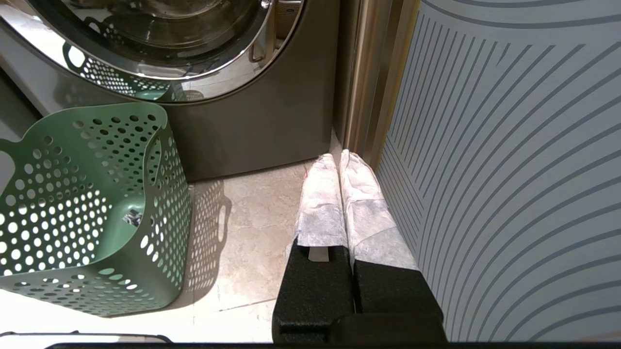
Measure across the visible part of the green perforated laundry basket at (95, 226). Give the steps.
Physical size ≈ 42.9 cm
Endpoints: (95, 106), (95, 314)
Size in pixels = 314 − 106 = 208 px
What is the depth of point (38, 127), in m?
0.626
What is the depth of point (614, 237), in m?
0.161
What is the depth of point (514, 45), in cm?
20.4
